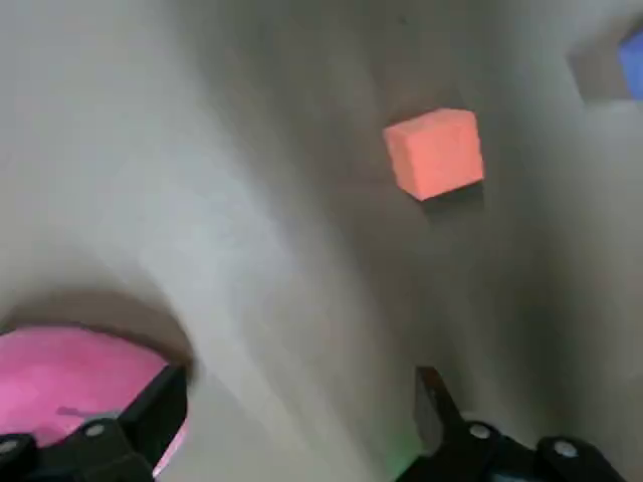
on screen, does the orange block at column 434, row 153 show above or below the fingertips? Above
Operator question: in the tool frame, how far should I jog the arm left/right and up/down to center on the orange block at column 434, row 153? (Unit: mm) 100 millimetres to the right, then 107 millimetres up
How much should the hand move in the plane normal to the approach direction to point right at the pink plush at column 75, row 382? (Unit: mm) 194 millimetres to the left, then 78 millimetres down
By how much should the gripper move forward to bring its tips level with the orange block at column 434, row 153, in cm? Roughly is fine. Around 19 centimetres
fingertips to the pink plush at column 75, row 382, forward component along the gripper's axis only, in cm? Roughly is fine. Around 14 centimetres
